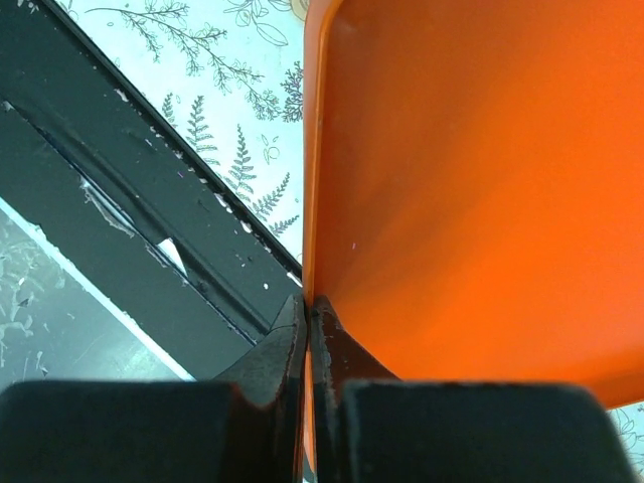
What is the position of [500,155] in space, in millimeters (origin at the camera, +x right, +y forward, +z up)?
(59, 146, 29)

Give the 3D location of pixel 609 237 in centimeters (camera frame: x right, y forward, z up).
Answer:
(11.4, 17.4, 0.1)

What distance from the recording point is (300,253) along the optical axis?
11.48 inches

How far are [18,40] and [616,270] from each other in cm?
35.2

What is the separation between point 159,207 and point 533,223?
23.1 centimetres

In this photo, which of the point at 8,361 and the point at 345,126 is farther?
the point at 8,361

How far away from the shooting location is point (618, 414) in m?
0.311

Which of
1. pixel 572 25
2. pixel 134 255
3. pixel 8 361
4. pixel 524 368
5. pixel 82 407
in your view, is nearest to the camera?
pixel 82 407

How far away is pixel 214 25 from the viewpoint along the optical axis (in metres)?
0.254

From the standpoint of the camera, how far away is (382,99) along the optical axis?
12.7 cm

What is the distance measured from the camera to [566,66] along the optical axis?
0.441 feet

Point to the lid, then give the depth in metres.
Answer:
(524, 181), 0.153 metres

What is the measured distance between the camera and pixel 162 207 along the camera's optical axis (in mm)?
293

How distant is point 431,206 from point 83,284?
0.898 ft

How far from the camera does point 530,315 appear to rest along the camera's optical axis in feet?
0.618

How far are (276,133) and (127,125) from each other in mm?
98

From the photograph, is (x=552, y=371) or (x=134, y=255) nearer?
(x=552, y=371)

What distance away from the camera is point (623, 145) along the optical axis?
15.3cm
